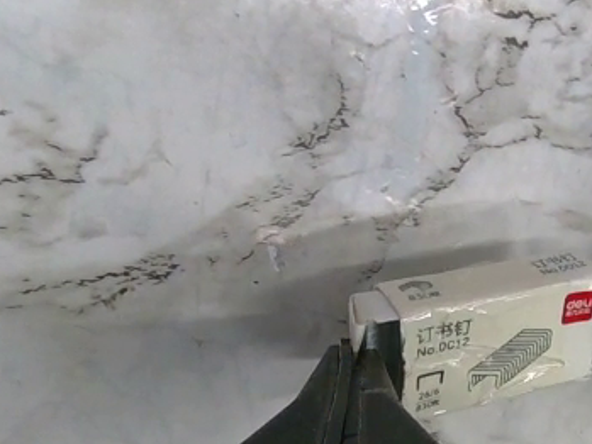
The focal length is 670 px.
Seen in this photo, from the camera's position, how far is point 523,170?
0.173 meters

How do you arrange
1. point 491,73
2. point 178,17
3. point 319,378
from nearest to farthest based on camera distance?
point 319,378 → point 178,17 → point 491,73

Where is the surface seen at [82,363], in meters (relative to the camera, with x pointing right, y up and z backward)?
(-0.047, -0.032, -0.151)

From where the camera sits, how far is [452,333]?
141 mm

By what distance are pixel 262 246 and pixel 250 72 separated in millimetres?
39

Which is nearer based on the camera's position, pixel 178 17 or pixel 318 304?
pixel 178 17

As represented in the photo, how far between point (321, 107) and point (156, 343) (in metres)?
0.065

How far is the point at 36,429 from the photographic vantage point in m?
0.152

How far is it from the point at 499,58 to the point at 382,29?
32mm

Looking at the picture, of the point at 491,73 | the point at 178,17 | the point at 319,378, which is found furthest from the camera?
the point at 491,73

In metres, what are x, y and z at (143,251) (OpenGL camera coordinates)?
(-0.033, -0.007, -0.149)

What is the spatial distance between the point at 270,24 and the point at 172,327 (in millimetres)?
70

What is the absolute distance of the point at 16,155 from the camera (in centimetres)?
13.7

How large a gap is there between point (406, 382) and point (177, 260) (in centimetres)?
5.8

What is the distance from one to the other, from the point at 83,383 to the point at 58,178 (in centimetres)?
4.6

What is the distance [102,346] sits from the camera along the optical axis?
0.152 metres

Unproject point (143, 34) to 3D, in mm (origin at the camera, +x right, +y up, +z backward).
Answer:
(-29, 36, -139)

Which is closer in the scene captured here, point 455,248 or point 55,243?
point 55,243

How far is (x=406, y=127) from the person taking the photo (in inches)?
6.30

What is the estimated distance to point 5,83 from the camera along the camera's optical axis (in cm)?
13.4

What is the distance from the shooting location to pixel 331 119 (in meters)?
0.154

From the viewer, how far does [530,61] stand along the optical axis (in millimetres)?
165

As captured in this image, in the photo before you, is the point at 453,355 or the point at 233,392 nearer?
the point at 453,355
